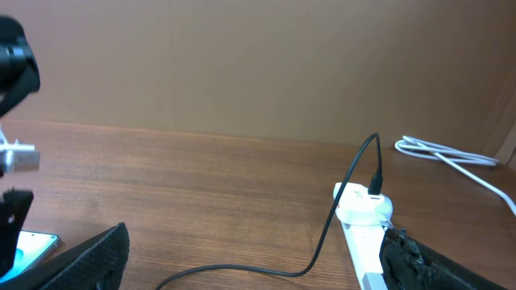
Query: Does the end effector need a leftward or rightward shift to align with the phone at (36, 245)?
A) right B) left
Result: B) left
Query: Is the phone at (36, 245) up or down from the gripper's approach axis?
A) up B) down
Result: B) down
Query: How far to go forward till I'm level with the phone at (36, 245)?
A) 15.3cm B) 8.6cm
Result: A) 15.3cm
